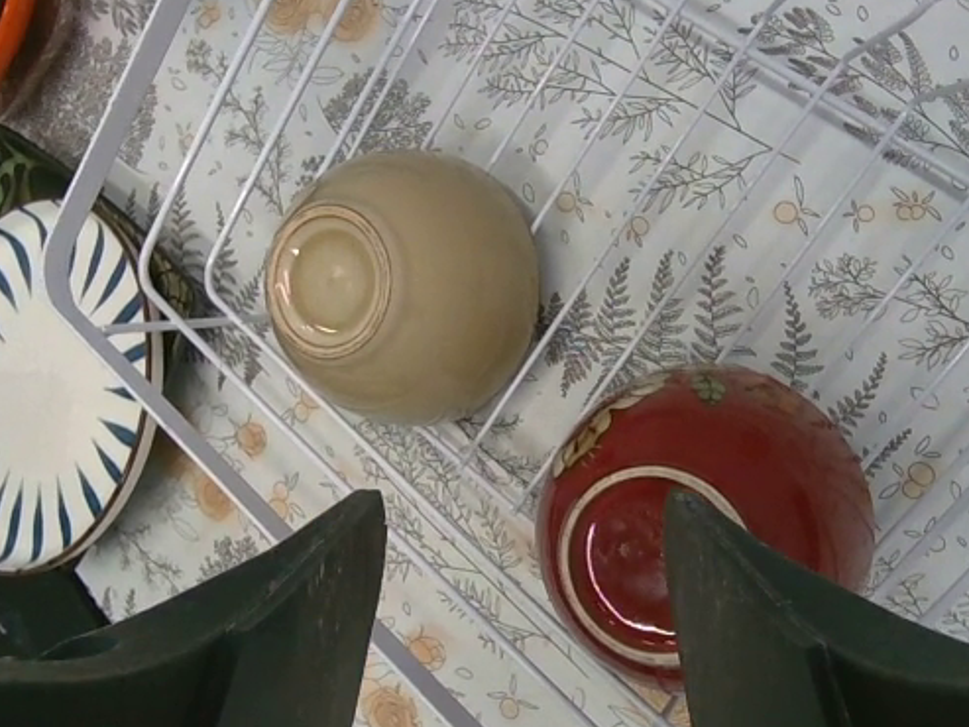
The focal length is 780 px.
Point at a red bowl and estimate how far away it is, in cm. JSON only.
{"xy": [722, 433], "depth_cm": 22.7}
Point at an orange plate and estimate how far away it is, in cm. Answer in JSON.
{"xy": [20, 0], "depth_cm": 40.1}
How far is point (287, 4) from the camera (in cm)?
37.6
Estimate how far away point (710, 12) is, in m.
0.295
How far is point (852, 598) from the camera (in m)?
0.091
